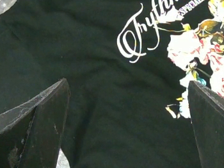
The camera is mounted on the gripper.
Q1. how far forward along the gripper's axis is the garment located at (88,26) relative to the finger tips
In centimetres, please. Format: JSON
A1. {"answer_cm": 19.8}

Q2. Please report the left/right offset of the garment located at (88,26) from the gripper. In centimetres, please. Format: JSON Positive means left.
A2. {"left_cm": 6.2}

